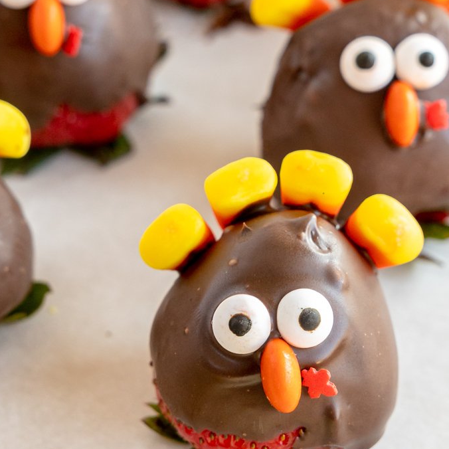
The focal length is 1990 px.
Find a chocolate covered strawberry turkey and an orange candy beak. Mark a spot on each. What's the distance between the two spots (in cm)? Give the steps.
Chocolate covered strawberry turkey: pixel (277, 320), depth ≈ 30.8 cm
Orange candy beak: pixel (281, 375), depth ≈ 30.5 cm
Offset in the image plane ≈ 0.8 cm
Depth offset = 30.8 − 30.5 = 0.3 cm
Straight-line distance = √(offset in the image plane² + depth offset²) = √(0.8² + 0.3²) = 0.9 cm
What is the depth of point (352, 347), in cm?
31.3
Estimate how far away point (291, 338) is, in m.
0.31
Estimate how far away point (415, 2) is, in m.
0.35
